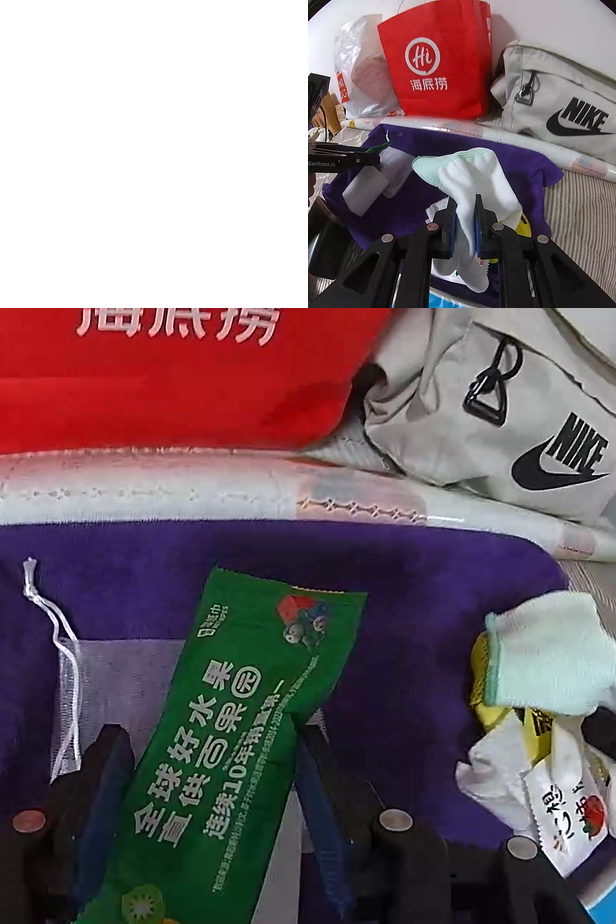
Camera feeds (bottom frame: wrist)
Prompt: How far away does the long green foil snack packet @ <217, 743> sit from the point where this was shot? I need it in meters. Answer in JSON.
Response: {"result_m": 0.113}

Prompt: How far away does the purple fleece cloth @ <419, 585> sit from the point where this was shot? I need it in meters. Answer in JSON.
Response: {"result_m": 0.235}

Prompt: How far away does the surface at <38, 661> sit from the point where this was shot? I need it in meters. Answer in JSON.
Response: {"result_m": 0.137}

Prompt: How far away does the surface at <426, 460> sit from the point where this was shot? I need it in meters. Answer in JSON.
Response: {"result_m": 0.285}

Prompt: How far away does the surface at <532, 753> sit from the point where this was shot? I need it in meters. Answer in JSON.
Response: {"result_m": 0.201}

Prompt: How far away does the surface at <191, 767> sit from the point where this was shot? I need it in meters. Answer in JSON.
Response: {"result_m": 0.108}

